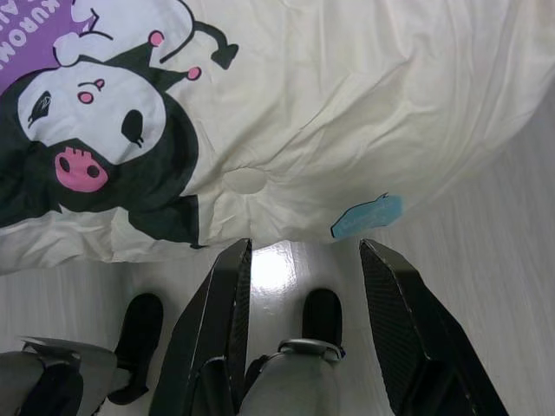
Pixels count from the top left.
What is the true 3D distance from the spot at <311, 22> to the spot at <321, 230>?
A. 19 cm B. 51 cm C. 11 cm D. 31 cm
A
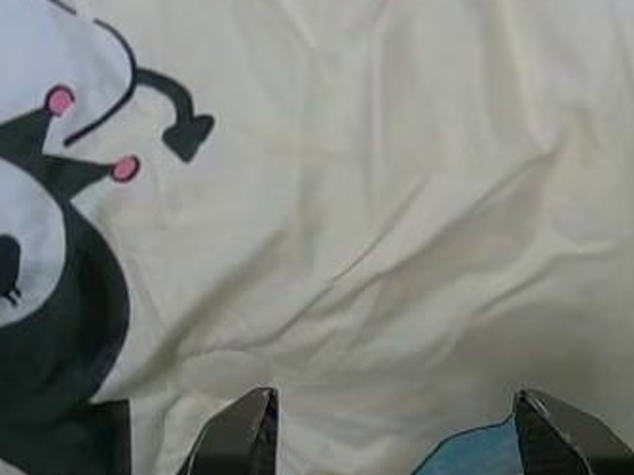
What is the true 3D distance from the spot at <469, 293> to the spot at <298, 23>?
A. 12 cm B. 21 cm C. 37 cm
A
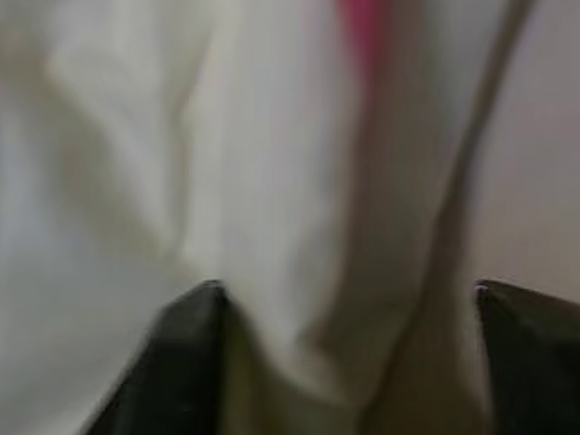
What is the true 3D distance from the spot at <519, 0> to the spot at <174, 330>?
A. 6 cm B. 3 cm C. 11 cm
A
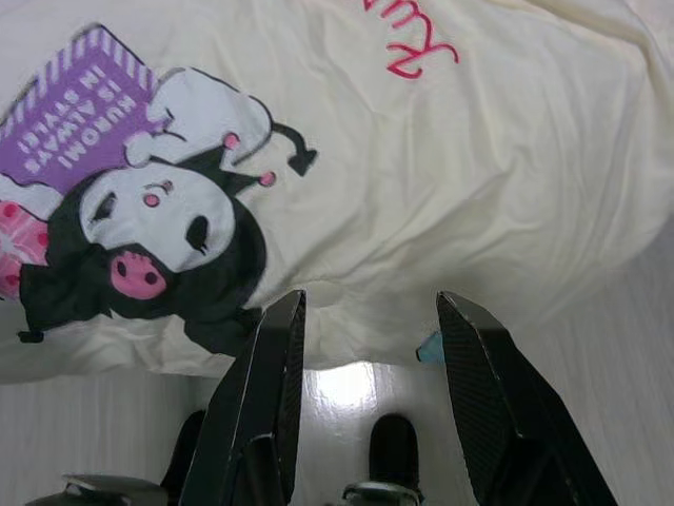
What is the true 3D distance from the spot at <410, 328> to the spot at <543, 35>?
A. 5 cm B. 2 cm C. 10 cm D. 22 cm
D
